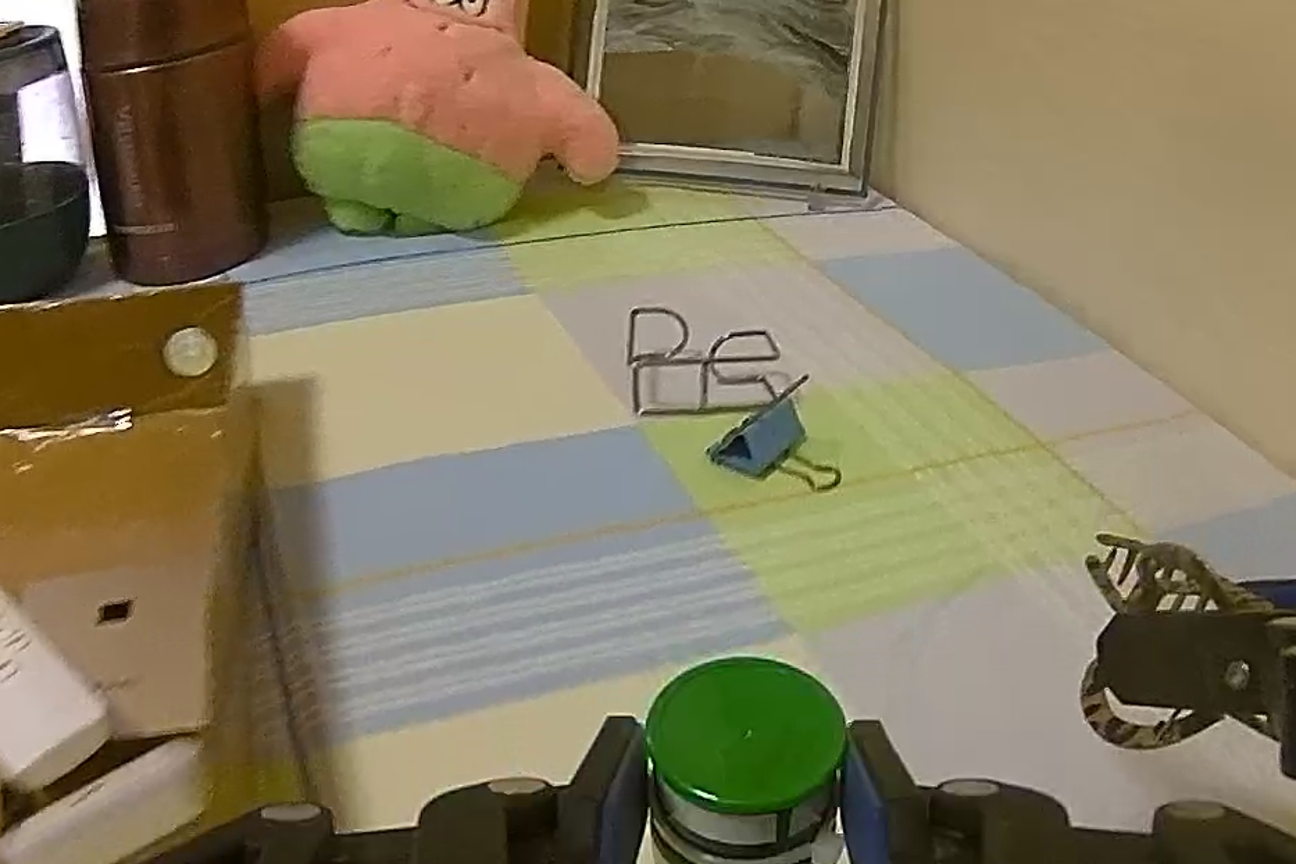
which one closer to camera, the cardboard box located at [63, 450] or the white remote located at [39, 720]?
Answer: the white remote
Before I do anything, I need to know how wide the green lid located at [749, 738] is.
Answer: 2.8 cm
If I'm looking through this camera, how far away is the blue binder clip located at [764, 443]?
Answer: 44.6 cm
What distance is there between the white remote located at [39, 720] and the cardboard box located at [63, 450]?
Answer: 20.8 cm
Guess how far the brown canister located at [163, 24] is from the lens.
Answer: 47.8 cm
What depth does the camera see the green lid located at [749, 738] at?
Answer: 14.4 cm
